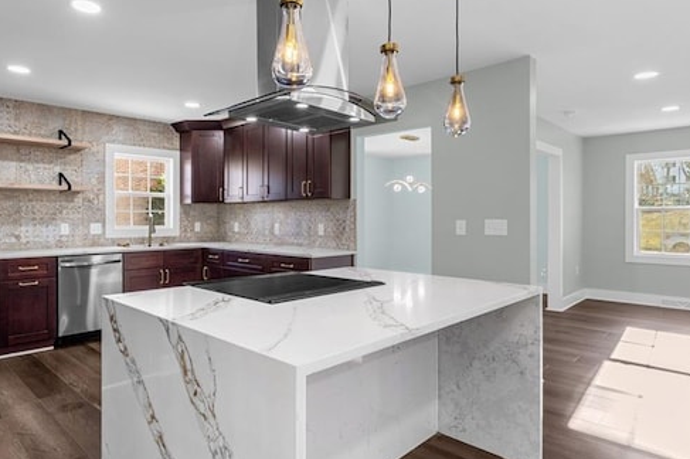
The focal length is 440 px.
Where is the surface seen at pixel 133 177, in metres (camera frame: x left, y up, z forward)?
(2.55, 0.63, 5.13)

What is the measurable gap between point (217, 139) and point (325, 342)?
4736 millimetres

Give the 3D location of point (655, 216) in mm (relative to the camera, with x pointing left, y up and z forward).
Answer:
(-4344, 196, 6719)

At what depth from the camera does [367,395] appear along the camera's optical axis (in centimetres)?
216

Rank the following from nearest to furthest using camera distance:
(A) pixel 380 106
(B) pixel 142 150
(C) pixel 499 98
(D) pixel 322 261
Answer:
(A) pixel 380 106 → (C) pixel 499 98 → (D) pixel 322 261 → (B) pixel 142 150

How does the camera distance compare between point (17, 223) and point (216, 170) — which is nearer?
point (17, 223)

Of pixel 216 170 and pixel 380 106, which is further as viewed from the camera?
pixel 216 170

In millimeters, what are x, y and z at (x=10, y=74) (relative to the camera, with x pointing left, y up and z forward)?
(2771, 1287, 3413)

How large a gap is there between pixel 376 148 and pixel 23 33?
4.93 m

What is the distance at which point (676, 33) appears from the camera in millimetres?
3142

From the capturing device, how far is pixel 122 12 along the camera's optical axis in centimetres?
248

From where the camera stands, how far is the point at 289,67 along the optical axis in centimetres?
160

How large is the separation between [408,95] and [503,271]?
1794 millimetres

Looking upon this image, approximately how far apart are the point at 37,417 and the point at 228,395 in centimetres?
225

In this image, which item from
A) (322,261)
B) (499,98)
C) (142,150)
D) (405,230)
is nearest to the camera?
(499,98)

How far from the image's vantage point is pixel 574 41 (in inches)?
127

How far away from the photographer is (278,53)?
1.61m

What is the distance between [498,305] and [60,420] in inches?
103

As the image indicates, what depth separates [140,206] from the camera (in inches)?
205

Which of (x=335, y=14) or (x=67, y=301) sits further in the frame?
(x=67, y=301)

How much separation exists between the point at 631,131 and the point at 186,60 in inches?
246

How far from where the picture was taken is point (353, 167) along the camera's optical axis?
14.8ft

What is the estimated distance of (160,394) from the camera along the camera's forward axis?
1460mm
